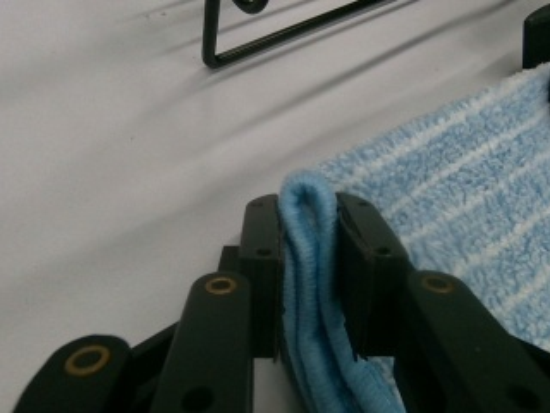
How far does the camera sit from the spot at pixel column 270, row 133?
Answer: 5.2 inches
Calculate the distance from the spot at pixel column 52, row 284 to the spot at pixel column 303, row 336.
Answer: 2.7 inches
What is the Euclidean distance between the spot at pixel column 79, row 262 and the spot at pixel column 262, row 50?
Answer: 3.9 inches
what's the real distance the spot at pixel column 150, row 224 to the spot at pixel column 220, row 160
Answer: 1.2 inches
